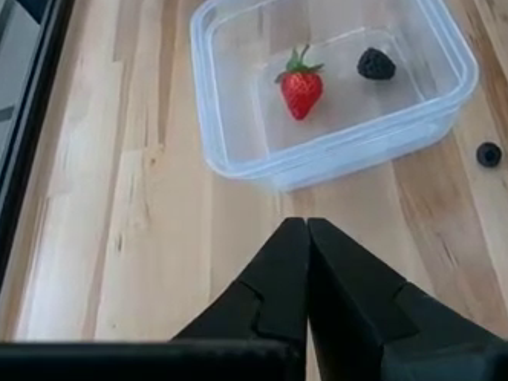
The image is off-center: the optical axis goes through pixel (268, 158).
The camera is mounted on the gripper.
In the camera frame (x right, y down, z forward), what are the coordinates of the dark berry if the origin is placed at the point where the gripper's fingertips meet? Use inches.
(2.7, -3.4, 9.8)

